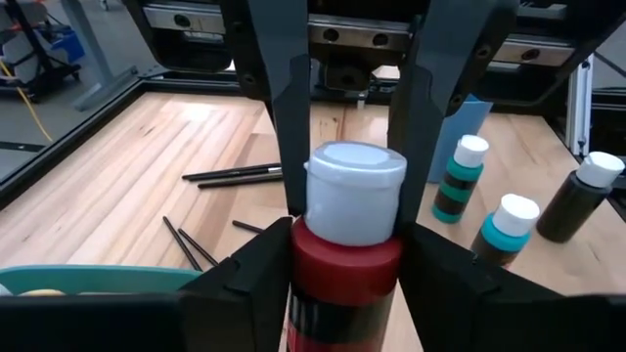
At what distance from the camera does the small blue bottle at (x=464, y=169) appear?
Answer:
30.8 cm
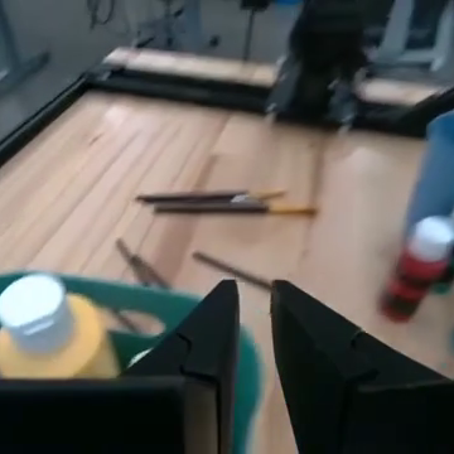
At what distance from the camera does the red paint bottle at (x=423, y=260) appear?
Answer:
30.9 cm
